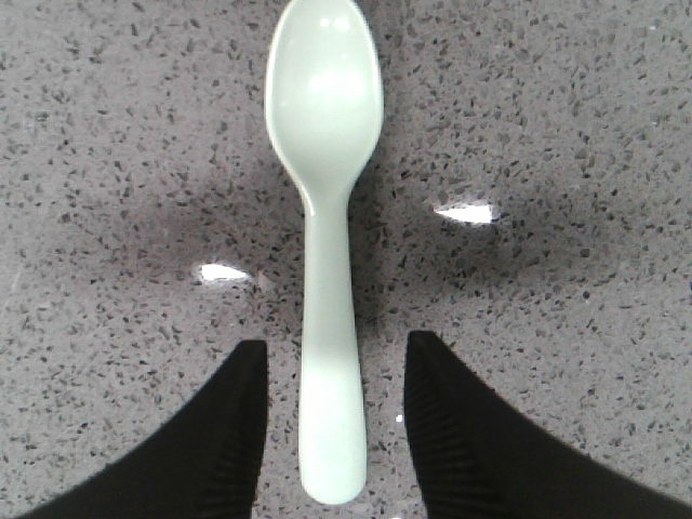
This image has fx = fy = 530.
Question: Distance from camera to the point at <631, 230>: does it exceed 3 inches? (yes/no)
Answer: yes

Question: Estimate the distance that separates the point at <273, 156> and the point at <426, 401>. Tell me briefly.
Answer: About 3.4 inches.

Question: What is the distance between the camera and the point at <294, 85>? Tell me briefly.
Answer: That's 5.7 inches.

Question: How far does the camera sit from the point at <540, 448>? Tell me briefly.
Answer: The point at <540, 448> sits about 2.9 inches away.

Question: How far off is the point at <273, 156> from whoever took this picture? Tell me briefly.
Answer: Depth: 6.2 inches.

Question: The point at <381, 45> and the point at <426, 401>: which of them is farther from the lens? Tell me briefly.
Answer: Farther: the point at <381, 45>

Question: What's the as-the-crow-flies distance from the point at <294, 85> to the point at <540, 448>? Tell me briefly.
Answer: The distance is about 4.1 inches.

